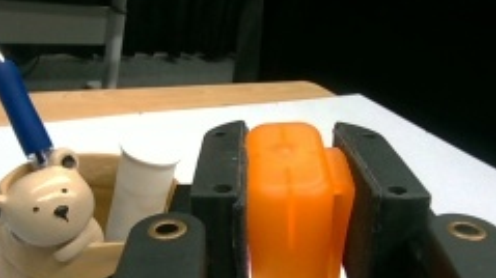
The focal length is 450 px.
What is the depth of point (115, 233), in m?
0.20
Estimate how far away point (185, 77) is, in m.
2.43
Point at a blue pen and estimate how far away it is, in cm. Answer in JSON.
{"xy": [3, 71], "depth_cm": 18.1}
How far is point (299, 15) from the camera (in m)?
1.43
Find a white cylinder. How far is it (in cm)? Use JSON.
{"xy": [146, 169], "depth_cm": 18.9}
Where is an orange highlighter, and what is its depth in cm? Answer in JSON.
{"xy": [301, 187], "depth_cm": 8.8}
